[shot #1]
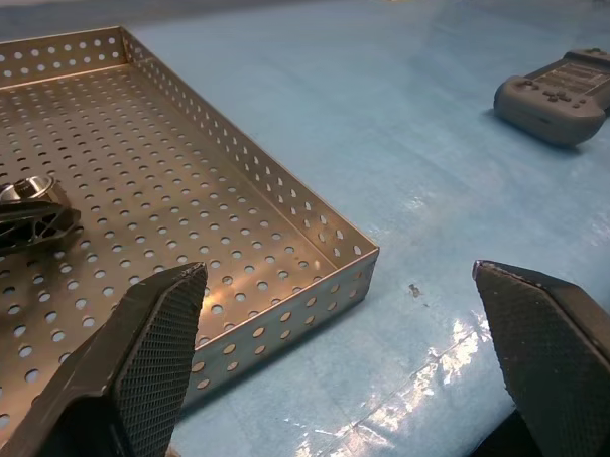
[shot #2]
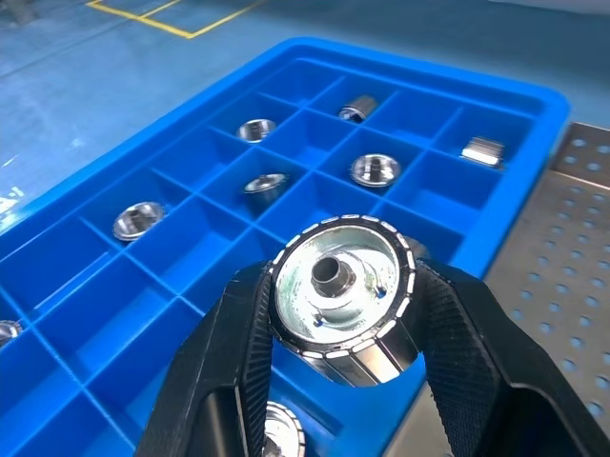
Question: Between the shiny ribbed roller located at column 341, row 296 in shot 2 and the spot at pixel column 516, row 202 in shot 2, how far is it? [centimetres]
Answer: 15.7

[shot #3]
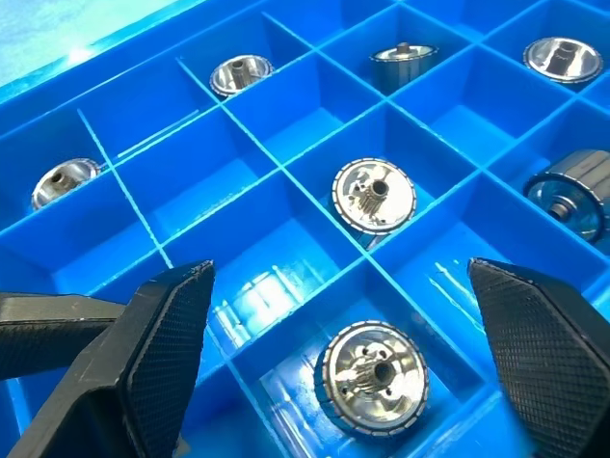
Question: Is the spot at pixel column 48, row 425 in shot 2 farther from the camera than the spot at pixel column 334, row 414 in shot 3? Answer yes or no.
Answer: yes

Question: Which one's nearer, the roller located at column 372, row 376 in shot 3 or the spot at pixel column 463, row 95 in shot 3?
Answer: roller located at column 372, row 376 in shot 3

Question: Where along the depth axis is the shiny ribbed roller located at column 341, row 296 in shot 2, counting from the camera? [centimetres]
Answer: 8.6

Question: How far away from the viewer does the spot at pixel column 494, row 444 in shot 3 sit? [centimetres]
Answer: 8.7

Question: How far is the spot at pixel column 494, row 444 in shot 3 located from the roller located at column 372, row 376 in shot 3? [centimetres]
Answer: 3.8

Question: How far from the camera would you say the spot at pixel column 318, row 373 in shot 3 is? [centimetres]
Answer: 12.2

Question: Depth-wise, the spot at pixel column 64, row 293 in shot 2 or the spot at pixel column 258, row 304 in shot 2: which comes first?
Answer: spot at pixel column 258, row 304 in shot 2

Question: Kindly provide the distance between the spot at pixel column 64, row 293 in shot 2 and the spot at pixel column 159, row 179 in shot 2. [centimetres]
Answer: 9.9

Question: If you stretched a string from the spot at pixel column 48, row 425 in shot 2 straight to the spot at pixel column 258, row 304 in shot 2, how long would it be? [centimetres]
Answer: 14.5

